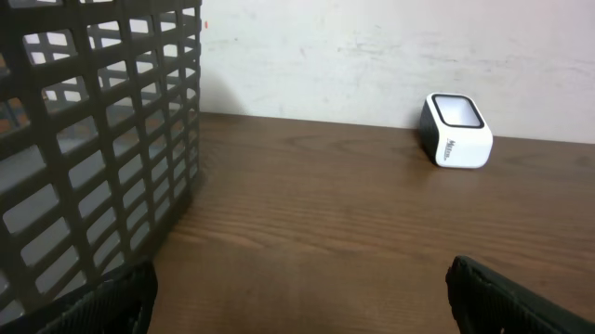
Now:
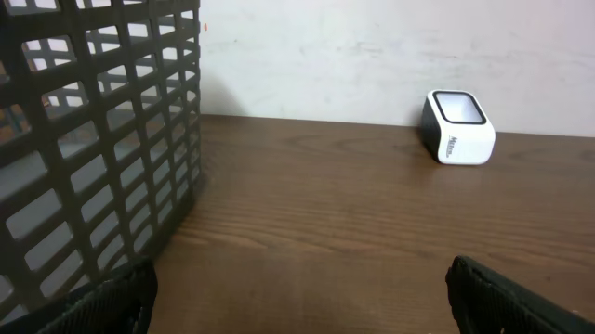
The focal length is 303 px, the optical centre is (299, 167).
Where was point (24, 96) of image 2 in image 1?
[23, 89]
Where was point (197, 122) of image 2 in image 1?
[196, 120]
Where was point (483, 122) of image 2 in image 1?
[481, 125]
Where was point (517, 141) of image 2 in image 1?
[514, 145]
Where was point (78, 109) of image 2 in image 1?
[78, 104]
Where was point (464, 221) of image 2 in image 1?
[460, 224]
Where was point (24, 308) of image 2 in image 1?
[19, 304]
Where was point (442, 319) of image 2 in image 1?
[437, 321]
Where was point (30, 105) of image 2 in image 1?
[29, 99]
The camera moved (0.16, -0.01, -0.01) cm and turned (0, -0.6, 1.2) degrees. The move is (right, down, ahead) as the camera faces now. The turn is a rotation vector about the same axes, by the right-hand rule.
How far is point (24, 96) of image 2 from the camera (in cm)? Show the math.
Match in image 1: (23, 89)
Lens distortion: small
With the camera's turn undone = (23, 89) rotated by (0, 0.6, -1.2) degrees = (27, 95)
Disparity in x = 27 - 24 = 3 px, too small to triangulate
Estimated depth ≈ 12.9 cm
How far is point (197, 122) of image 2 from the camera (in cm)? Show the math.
Match in image 1: (196, 120)
Lens distortion: small
With the camera's turn undone = (196, 120) rotated by (0, 0.6, -1.2) degrees = (199, 122)
Disparity in x = 199 - 197 = 2 px, too small to triangulate
Estimated depth ≈ 32.5 cm
